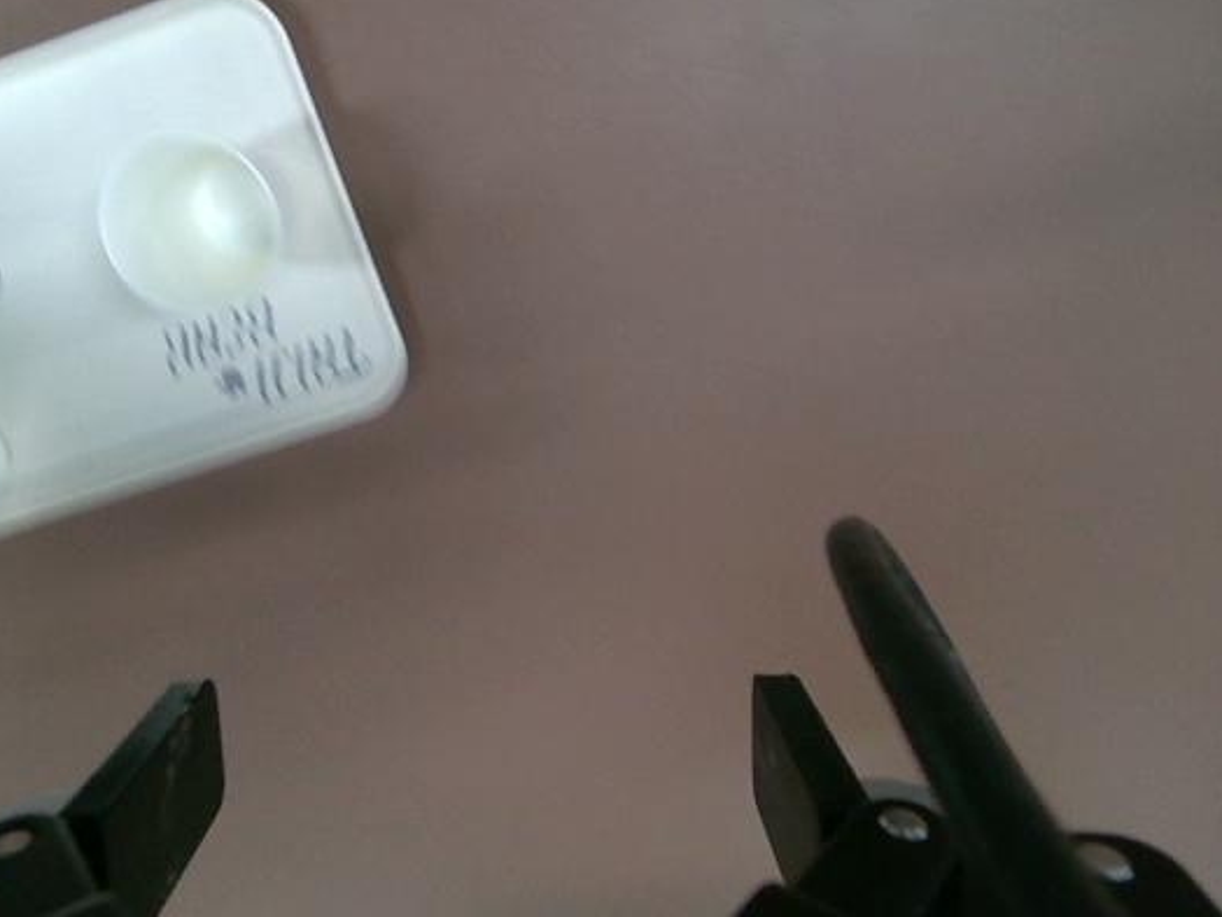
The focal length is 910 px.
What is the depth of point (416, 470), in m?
0.493
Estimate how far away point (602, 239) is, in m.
0.461
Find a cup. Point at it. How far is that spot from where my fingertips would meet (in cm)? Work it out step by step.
Where the fingertips would meet: pixel (485, 689), depth: about 16.4 cm
Cup: pixel (190, 215), depth: about 42.4 cm
Forward = object depth - fingertip depth = 42.4 - 16.4 = 26.0 cm
Right of the fingertips: about -15.6 cm
Down from the fingertips: about -12.8 cm
Total distance = sqrt(forward^2 + right^2 + down^2) = sqrt(26.0^2 + (-15.6)^2 + (-12.8)^2) = 32.9 cm
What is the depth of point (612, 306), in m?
0.470
